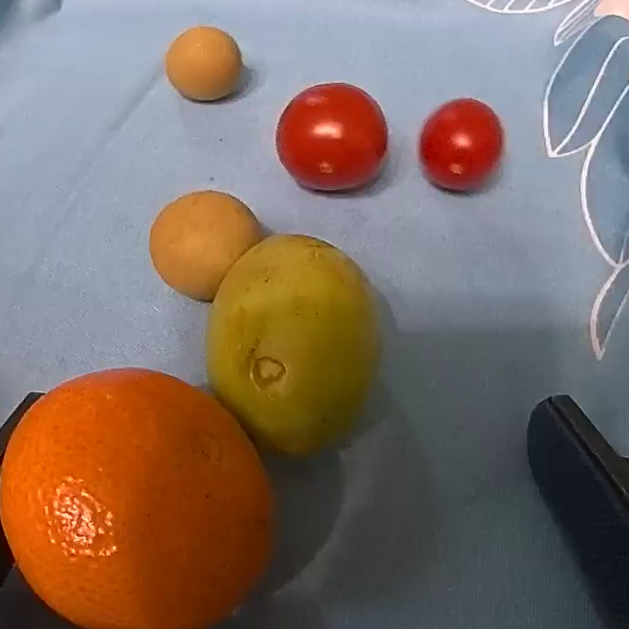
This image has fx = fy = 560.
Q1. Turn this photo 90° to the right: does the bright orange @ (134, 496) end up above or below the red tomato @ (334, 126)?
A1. above

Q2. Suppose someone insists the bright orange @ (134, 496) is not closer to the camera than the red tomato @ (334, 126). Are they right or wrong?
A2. wrong

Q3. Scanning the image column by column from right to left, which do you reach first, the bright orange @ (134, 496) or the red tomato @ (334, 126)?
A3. the red tomato

